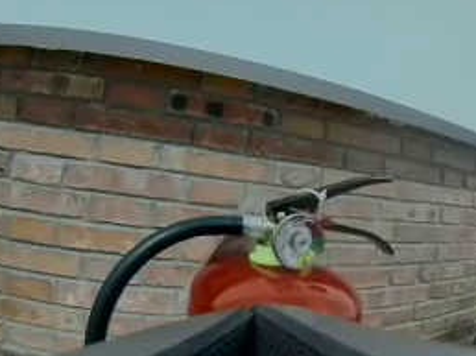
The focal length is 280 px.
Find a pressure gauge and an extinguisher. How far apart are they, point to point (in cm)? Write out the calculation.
Pressure gauge: at (299, 238), depth ~ 17.7 cm
Extinguisher: at (266, 255), depth ~ 18.5 cm
Offset across the image ~ 2.5 cm
Depth offset = 18.5 - 17.7 = 0.8 cm
Straight-line distance = sqrt(offset across the image**2 + depth offset**2) = sqrt(2.5**2 + 0.8**2) = 2.6 cm
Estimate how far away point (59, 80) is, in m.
0.487
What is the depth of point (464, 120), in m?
0.591
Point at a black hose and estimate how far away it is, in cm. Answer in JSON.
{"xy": [192, 227], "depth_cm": 17.6}
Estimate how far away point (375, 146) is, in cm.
68.3
